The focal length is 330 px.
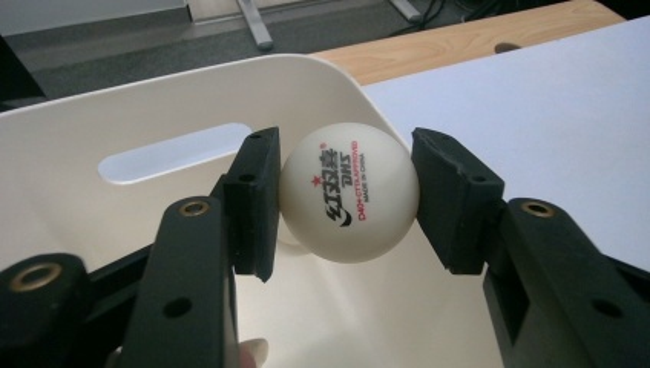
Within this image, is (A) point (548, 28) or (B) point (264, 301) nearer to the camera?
(B) point (264, 301)

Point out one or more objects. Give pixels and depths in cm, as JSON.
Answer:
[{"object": "small white celluloid ping-pong ball", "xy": [348, 190], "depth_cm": 9.8}]

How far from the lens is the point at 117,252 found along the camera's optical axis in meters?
0.22

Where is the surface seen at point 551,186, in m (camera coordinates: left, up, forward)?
(-0.217, -0.002, 0.317)

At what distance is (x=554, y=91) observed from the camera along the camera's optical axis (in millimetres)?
399

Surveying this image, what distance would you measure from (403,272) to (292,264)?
4.10 inches

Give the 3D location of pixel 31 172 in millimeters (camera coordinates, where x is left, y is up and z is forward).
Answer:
(138, 5, 155)

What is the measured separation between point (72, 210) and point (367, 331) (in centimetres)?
19.6

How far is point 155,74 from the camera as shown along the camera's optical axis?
137.6 centimetres

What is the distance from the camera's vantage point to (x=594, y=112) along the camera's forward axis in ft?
1.25

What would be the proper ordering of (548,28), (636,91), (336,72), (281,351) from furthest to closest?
(548,28) → (636,91) → (281,351) → (336,72)

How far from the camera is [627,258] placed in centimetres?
28.0

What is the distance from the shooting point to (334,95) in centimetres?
17.1

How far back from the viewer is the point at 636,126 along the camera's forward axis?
373 millimetres

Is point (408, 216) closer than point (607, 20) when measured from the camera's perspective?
Yes

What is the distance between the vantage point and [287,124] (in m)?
0.20

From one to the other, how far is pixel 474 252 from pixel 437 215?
0.01m

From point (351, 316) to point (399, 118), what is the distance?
0.21 metres
